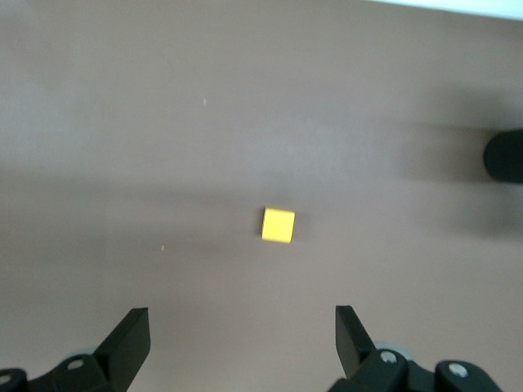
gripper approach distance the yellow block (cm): 36.6
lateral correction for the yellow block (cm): 4.0 right
